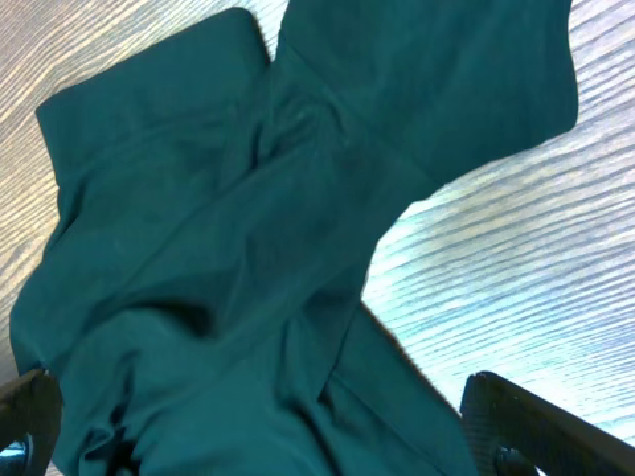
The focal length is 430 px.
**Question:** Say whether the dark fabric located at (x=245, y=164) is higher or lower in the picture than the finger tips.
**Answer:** higher

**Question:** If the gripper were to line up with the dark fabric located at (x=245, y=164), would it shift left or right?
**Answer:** left

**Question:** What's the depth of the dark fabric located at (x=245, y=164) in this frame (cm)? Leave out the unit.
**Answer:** 29.9

